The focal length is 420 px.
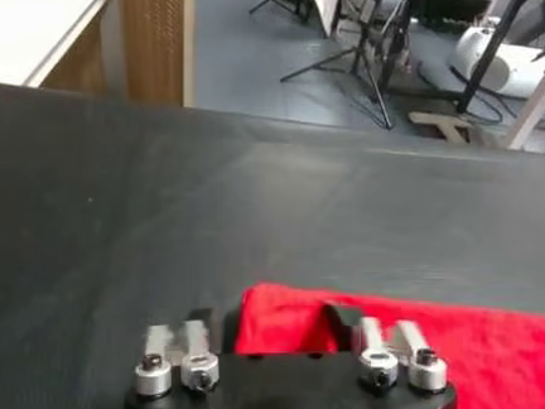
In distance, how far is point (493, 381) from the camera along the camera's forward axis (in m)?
0.229

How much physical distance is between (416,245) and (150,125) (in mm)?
224

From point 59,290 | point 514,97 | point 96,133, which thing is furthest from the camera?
point 514,97

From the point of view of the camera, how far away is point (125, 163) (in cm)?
29.8

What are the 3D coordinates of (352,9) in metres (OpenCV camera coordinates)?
(0.543, -1.326, 2.870)

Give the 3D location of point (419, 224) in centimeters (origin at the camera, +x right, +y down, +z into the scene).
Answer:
(10.7, 1.4, 30.5)

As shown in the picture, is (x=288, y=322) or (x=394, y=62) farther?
(x=394, y=62)

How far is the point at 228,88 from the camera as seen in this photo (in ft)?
6.791

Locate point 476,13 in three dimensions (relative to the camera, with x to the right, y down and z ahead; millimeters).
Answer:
(1623, -1521, 3374)

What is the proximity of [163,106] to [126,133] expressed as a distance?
1.97 inches

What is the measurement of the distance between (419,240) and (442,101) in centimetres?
229.0

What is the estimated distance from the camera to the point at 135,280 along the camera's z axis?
0.226 m

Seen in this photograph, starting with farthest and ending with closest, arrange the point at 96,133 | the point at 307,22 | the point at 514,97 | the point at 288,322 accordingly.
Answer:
1. the point at 307,22
2. the point at 514,97
3. the point at 96,133
4. the point at 288,322

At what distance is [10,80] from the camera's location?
37.9cm

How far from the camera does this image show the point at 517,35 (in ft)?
8.420

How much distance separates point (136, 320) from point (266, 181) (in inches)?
5.60

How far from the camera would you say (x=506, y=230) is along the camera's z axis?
0.318 m

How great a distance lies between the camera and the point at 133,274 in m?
0.229

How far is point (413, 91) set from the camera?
2311mm

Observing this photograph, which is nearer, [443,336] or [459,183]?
[443,336]

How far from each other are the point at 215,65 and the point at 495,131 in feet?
4.928

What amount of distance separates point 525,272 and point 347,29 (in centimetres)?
300.4

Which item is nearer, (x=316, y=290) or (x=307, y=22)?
(x=316, y=290)
